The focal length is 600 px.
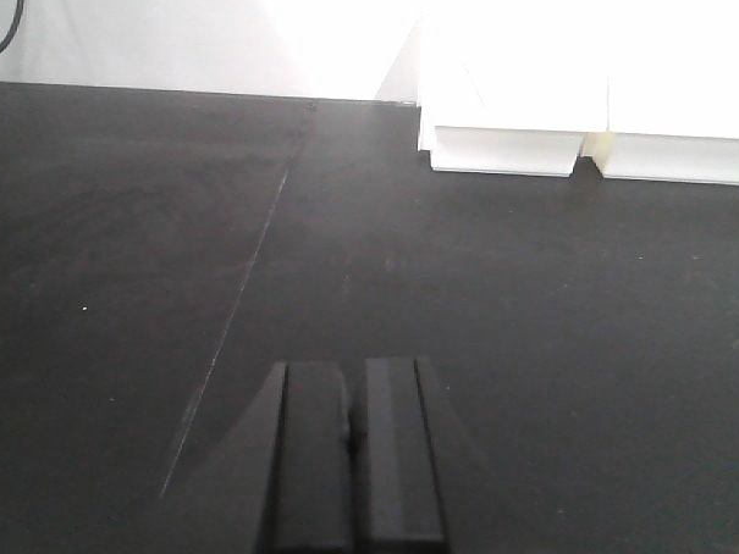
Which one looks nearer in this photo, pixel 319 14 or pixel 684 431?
pixel 684 431

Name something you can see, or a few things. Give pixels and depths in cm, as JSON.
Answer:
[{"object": "black table", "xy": [117, 232], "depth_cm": 45.9}]

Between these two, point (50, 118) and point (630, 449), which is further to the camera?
point (50, 118)

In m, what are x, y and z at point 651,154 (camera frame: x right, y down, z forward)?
(0.251, -0.110, 0.548)

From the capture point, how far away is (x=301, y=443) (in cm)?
9.0

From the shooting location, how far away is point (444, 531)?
2.83 inches

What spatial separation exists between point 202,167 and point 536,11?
1.284 ft

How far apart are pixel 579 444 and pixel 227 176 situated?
1.242 feet

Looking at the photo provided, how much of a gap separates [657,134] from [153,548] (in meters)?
0.55

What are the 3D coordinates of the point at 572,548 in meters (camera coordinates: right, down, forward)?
(0.084, 0.113, 0.262)

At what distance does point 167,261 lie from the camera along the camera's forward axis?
1.406ft

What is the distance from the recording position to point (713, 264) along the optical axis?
0.46 m

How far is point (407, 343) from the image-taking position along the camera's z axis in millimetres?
364

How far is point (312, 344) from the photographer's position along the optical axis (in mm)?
361

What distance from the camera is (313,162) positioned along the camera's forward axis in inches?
22.90

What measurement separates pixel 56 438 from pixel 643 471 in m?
0.28

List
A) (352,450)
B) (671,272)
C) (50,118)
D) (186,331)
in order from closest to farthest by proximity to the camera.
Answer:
(352,450) → (186,331) → (671,272) → (50,118)

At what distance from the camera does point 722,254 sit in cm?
46.8
